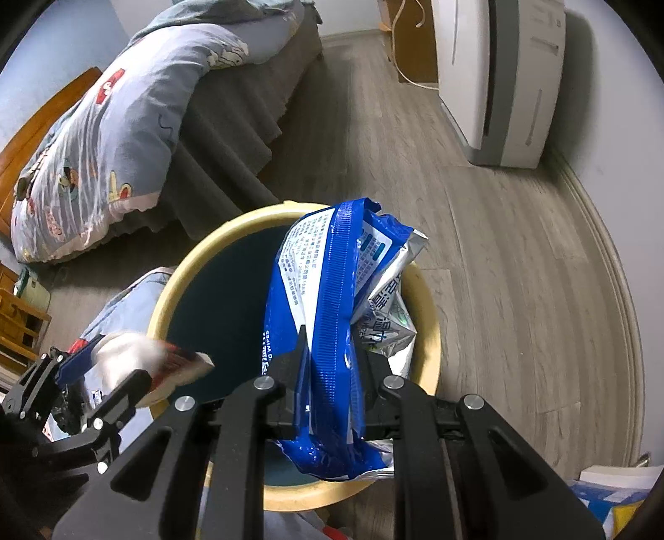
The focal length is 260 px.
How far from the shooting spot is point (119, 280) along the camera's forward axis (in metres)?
0.67

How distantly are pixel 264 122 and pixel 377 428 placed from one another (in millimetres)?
619

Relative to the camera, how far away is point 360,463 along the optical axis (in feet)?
0.29

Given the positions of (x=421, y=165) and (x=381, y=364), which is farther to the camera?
(x=421, y=165)

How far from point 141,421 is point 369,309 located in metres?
0.28

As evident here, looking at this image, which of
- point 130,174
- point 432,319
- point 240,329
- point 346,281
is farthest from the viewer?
point 240,329

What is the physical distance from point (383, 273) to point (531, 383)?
0.42 m

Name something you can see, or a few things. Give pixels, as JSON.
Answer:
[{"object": "pale baseboard", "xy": [601, 249]}]

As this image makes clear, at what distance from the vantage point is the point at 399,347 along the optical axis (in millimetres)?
126

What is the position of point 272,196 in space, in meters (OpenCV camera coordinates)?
(-0.115, -0.143, 0.475)

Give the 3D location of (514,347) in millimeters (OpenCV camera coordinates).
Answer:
(320, 134, 353)

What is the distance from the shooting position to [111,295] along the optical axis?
647 mm

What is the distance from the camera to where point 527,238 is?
44.3cm

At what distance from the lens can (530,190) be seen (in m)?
0.50

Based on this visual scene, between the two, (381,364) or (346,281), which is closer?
(381,364)

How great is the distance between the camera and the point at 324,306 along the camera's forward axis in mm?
110

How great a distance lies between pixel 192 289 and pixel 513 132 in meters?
0.73

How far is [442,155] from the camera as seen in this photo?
0.61 meters
